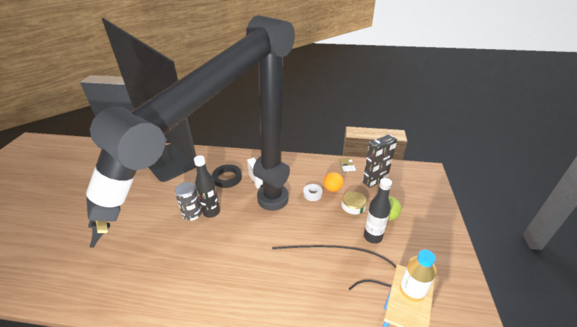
Question: What's the range from the camera to the can at x=354, y=202?
(A) 109 cm (B) 193 cm
Answer: (A)

Question: Is the bottle at x=378, y=213 more distant from the camera than 190 cm?
(A) No (B) Yes
Answer: (A)

Question: distance from the can at x=354, y=202 to the monitor at x=145, y=84?
(A) 383 cm (B) 138 cm (C) 230 cm (D) 83 cm
Answer: (D)

